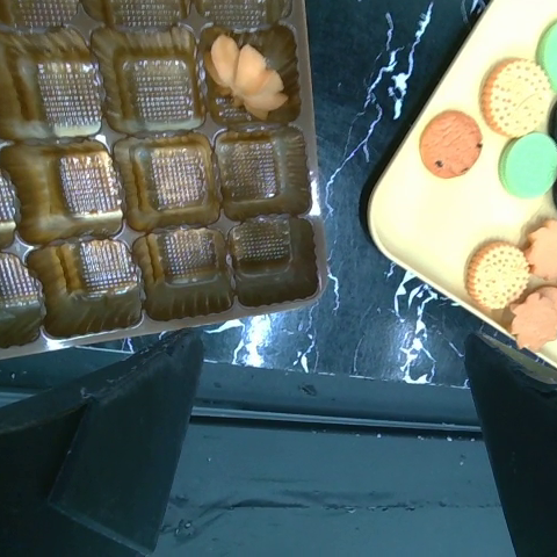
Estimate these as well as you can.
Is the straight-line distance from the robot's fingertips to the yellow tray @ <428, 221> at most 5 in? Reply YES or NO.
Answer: NO
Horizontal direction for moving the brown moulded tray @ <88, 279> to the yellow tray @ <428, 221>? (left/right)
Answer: right
